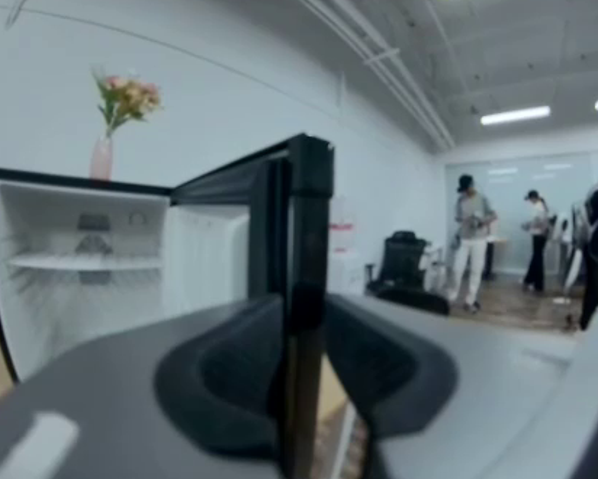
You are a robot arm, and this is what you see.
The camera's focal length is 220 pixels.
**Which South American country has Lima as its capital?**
Peru

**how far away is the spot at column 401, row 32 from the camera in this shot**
Close to 1.91 m.

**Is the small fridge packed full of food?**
No, the part of its interior that can be seen looks empty.

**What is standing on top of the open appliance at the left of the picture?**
A pink vase of flowers

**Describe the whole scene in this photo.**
A gripper is in the foreground, close to the open door of a small fridge with flowers on top. Behind it is a white-walled room with a black office chair, and people are standing in the background on the right under a ceiling light.

